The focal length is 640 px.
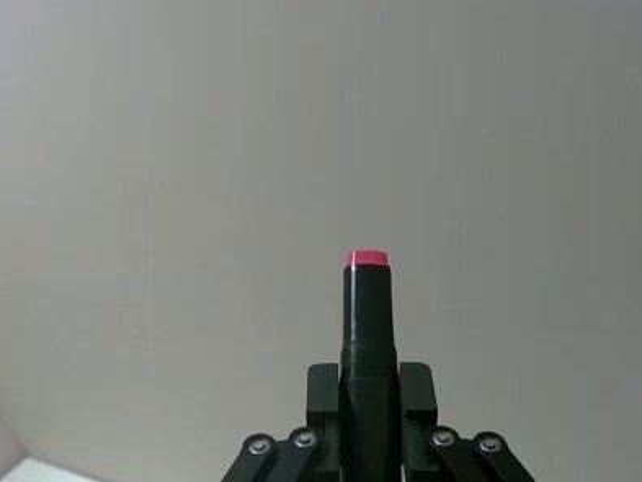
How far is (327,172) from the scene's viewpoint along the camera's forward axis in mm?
308

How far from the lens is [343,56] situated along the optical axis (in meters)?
0.27

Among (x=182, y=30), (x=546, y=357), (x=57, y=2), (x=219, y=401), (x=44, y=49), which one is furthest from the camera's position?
(x=219, y=401)

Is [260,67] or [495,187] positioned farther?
[260,67]

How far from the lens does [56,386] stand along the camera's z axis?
0.69 metres

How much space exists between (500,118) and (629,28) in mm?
55

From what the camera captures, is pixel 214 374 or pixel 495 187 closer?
pixel 495 187

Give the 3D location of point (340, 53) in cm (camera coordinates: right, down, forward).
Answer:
(0.8, -7.8, 26.8)

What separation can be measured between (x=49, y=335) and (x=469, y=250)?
482 millimetres

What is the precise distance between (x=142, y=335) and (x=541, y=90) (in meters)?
0.38

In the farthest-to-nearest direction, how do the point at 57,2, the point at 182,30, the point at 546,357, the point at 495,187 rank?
the point at 57,2 > the point at 182,30 > the point at 546,357 > the point at 495,187

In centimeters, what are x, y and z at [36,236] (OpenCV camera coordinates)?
(-23.3, -0.4, 52.7)

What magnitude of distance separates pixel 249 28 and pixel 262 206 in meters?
0.10

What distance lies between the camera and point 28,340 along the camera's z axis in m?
0.66

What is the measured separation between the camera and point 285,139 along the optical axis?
31.3cm

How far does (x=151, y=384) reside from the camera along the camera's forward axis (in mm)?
549

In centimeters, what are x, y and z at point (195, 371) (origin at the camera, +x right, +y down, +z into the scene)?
(-9.6, 10.0, 49.2)

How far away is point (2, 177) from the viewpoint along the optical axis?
507 millimetres

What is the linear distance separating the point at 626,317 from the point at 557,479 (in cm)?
11.7

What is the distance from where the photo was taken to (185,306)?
0.45 meters

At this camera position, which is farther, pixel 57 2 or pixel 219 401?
pixel 219 401

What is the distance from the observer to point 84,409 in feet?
2.23

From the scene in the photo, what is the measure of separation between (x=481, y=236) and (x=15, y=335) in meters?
0.57
